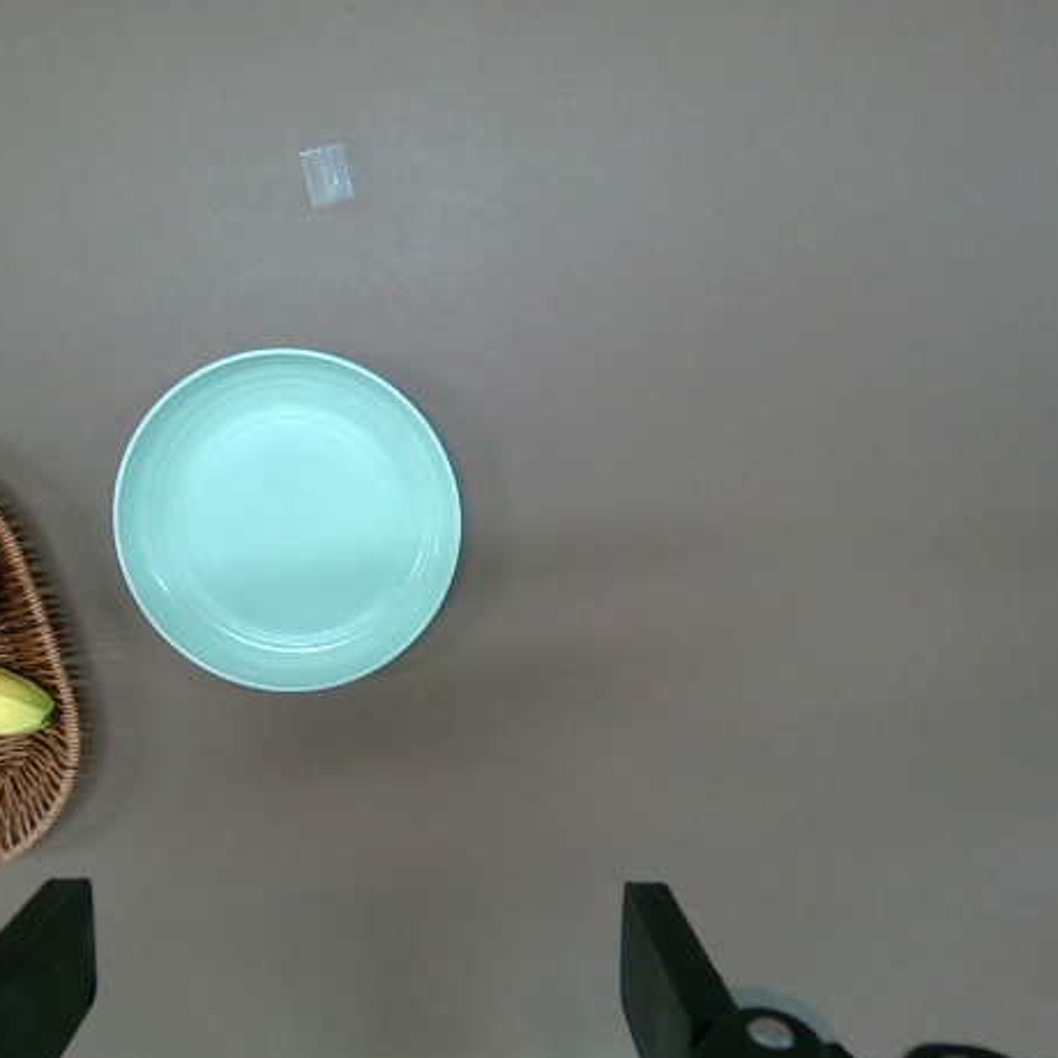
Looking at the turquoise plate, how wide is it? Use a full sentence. The width across the turquoise plate works out to 19.7 centimetres.
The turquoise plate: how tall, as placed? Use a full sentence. The turquoise plate stands 2.0 centimetres high.
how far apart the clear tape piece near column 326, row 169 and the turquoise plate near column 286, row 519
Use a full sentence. The direct distance between the clear tape piece near column 326, row 169 and the turquoise plate near column 286, row 519 works out to 19.7 centimetres.
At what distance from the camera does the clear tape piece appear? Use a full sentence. The estimated depth of the clear tape piece from the camera is 49.2 centimetres.
